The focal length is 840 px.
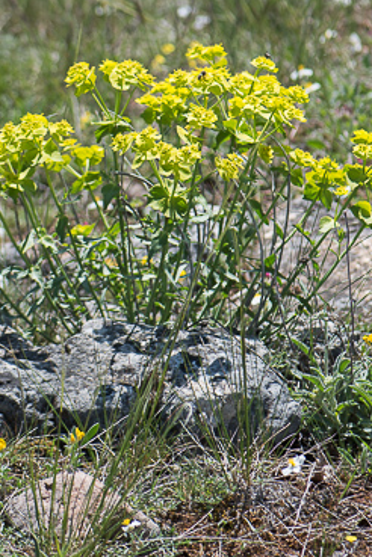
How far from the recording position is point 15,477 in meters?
2.45

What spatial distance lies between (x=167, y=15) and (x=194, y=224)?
273cm

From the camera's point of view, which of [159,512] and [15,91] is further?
[15,91]

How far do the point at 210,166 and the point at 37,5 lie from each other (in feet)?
9.11

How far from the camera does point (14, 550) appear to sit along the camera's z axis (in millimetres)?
2221

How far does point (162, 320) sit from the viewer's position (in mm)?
2691

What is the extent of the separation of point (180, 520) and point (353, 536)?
0.48m

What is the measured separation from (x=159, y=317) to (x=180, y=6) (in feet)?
8.98

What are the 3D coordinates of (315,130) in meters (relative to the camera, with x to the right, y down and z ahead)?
(0.61, -0.71, 3.99)

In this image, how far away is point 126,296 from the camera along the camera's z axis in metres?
2.69

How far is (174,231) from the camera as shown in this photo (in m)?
2.88

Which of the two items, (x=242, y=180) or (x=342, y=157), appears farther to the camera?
(x=342, y=157)

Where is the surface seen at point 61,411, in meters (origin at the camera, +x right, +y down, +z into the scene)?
(-0.38, 0.40, 2.54)

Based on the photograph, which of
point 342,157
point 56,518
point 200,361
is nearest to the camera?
point 56,518

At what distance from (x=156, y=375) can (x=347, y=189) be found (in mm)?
776

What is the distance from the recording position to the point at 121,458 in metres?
2.26

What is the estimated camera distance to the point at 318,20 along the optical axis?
4.54 metres

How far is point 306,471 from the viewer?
2.47 m

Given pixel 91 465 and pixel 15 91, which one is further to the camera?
pixel 15 91

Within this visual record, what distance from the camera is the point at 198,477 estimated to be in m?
2.42

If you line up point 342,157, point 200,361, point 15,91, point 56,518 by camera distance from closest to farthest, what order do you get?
point 56,518 → point 200,361 → point 342,157 → point 15,91

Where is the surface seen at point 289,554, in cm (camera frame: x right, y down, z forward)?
(28, 74, 229)

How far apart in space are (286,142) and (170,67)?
778 millimetres
